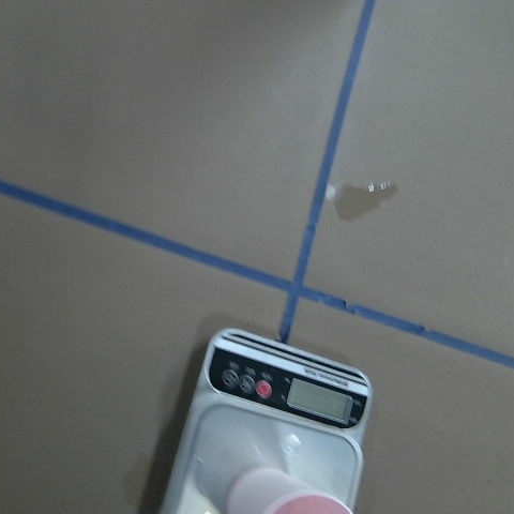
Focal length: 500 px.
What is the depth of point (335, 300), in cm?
45.9
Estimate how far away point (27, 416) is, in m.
0.400
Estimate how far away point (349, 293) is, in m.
0.462
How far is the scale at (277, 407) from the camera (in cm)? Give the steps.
Actual span ≈ 15.4 cm
Edges: (188, 418), (362, 464)
Apparent span = √((362 - 188)² + (464 - 418)²) = 180 px
Depth = focal length × actual span / apparent span = 500 × 15.4 / 180 = 42.8 cm
